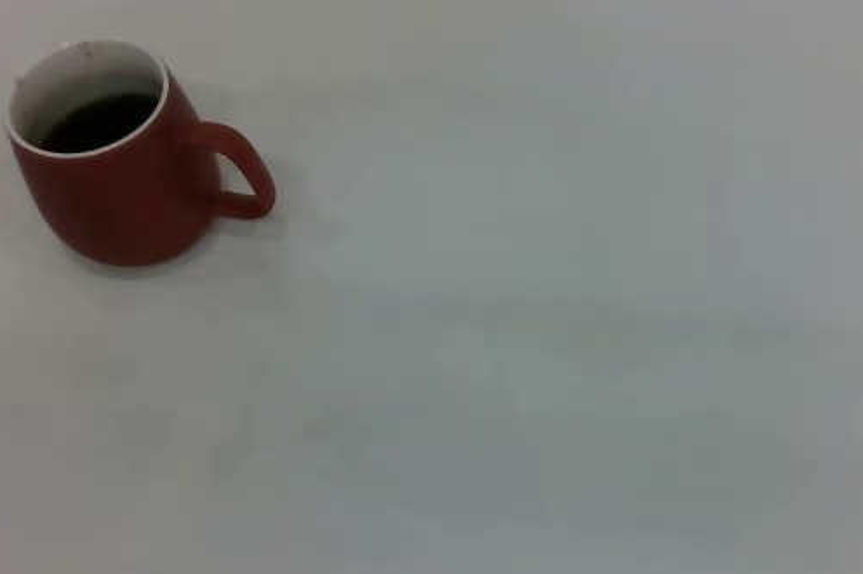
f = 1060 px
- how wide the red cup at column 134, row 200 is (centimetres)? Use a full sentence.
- Width-wise, the red cup at column 134, row 200 comes in at 9.5 cm.
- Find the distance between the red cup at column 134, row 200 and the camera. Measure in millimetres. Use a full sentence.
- Along the camera's viewing axis, the red cup at column 134, row 200 is 546 mm out.
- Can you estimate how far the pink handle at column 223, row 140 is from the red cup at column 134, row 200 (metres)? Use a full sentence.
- The distance separating the red cup at column 134, row 200 and the pink handle at column 223, row 140 is roughly 0.055 m.
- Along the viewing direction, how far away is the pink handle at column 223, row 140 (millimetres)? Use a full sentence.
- Looking through the camera, the pink handle at column 223, row 140 is about 544 mm away.
